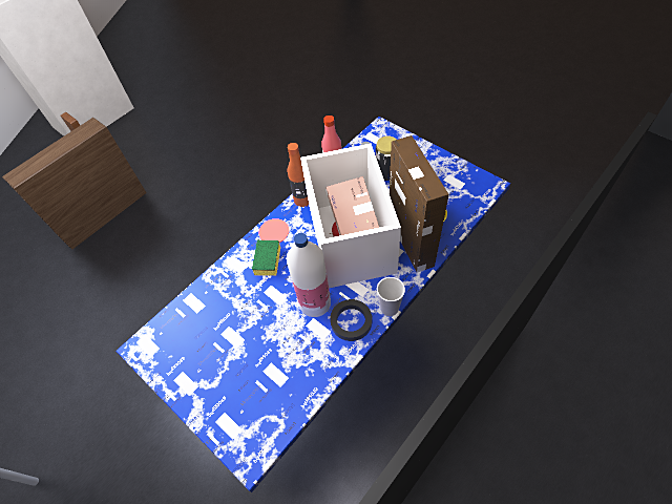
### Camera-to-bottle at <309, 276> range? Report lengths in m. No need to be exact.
approx. 1.1 meters

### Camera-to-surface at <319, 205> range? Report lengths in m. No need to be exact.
approx. 1.5 meters

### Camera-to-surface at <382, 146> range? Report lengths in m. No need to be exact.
approx. 1.5 meters

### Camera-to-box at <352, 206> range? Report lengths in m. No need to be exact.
approx. 1.3 meters

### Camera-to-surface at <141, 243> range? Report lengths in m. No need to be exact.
approx. 2.4 meters

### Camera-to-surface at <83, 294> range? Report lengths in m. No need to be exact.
approx. 2.3 meters

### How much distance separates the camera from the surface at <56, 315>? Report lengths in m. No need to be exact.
approx. 2.2 meters

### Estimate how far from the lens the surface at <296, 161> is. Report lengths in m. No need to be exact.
approx. 1.4 meters

